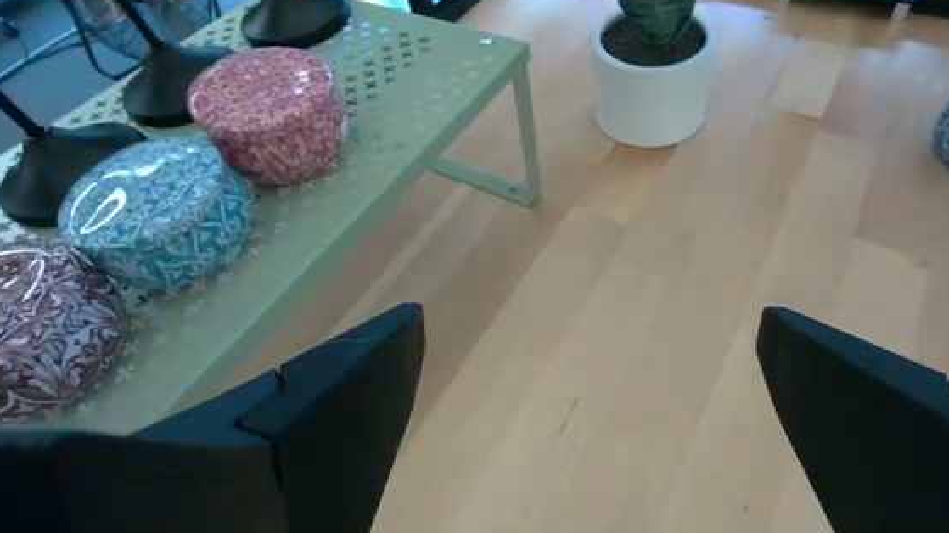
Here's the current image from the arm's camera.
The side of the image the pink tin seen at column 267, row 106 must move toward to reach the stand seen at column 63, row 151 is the left.
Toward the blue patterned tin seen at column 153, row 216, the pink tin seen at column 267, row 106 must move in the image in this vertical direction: down.
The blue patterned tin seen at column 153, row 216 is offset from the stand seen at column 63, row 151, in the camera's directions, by 3.2 inches to the right, 1.3 inches down and 2.2 inches back.
